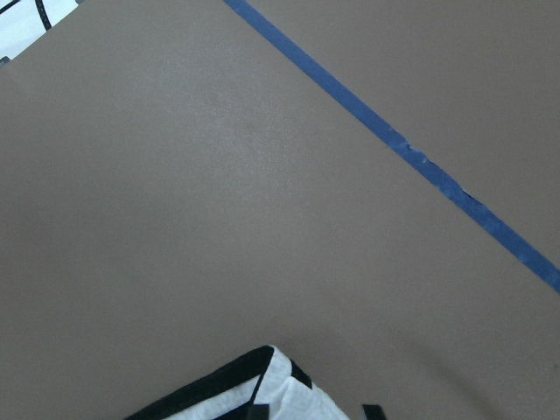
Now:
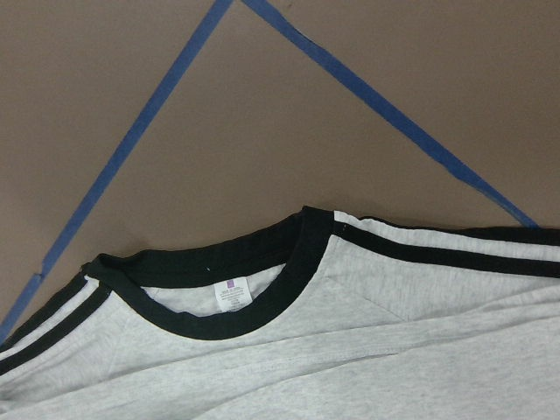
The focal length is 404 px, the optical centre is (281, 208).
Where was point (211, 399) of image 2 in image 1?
out of view
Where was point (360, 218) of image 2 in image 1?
out of view
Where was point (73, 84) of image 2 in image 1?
out of view
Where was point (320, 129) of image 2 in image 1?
out of view
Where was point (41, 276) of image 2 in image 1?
out of view
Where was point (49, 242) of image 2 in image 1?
out of view
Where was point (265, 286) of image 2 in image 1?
out of view
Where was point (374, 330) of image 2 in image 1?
out of view
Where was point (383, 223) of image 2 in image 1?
out of view
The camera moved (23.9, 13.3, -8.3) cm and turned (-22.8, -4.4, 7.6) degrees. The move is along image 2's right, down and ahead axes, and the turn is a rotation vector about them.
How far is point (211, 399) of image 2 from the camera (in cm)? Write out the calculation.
In image 1: out of view, so can't triangulate
Depth ≈ 31.3 cm
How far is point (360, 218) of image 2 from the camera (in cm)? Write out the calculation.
In image 1: out of view, so can't triangulate
Depth ≈ 27.5 cm
